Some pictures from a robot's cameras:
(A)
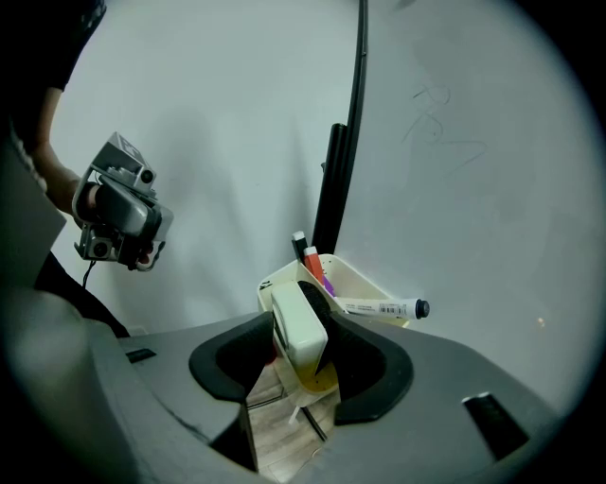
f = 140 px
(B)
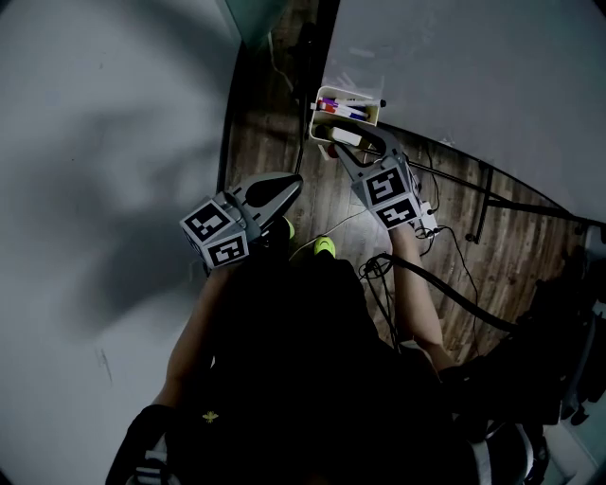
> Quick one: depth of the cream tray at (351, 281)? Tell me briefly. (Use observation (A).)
It's about 6.1 inches away.
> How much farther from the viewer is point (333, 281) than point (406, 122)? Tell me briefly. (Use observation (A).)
Approximately 3.6 inches.
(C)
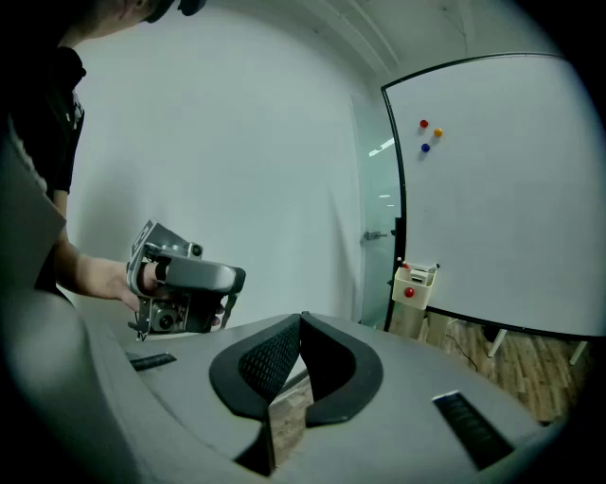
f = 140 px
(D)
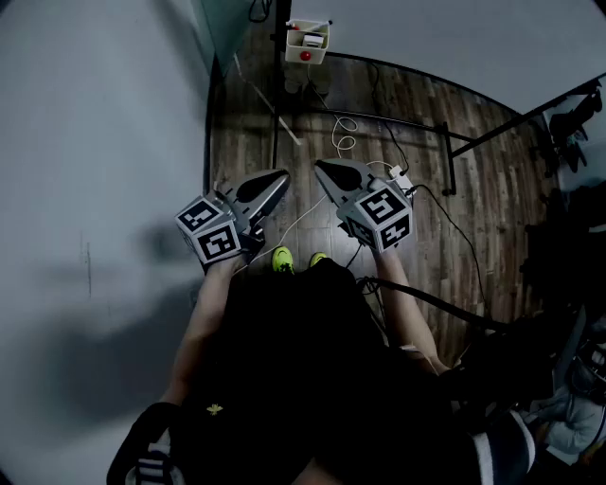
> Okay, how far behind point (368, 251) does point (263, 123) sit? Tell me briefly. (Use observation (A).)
By about 12.7 inches.
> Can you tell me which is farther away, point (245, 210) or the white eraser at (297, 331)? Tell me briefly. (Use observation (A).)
I think point (245, 210).
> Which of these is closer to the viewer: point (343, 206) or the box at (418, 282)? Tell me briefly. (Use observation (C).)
The box at (418, 282) is nearer the lens.
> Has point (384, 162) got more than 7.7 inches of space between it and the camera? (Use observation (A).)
no
